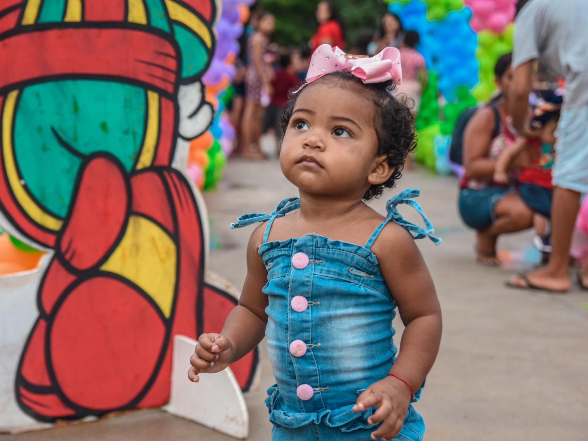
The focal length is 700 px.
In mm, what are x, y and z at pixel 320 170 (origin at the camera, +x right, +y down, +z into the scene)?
(59, -110, 1537)

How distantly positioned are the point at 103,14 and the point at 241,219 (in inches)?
42.4

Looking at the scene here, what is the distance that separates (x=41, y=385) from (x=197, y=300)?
0.61 m

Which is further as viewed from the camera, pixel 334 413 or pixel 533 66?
pixel 533 66

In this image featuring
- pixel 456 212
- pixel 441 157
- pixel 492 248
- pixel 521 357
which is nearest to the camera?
pixel 521 357

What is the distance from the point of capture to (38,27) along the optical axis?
234 centimetres

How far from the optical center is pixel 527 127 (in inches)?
171

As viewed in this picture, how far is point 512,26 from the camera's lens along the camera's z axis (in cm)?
778

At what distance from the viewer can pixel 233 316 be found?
5.81 ft

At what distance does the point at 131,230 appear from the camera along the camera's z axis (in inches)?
99.0

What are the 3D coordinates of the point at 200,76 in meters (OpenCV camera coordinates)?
(-0.34, -0.52, 2.55)

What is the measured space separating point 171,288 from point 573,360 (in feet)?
5.91

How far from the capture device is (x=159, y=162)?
99.8 inches

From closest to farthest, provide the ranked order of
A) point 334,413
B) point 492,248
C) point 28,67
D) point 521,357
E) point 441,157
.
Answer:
point 334,413, point 28,67, point 521,357, point 492,248, point 441,157

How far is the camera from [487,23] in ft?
25.3

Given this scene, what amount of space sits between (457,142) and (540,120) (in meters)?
0.74

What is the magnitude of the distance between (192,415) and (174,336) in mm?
288

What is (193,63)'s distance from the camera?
8.30 feet

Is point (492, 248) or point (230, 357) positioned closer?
point (230, 357)

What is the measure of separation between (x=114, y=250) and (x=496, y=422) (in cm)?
151

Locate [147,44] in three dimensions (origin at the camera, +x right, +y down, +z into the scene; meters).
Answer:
(-0.52, -0.62, 2.47)

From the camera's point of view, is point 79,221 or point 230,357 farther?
point 79,221

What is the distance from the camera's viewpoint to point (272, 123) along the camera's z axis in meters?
11.6
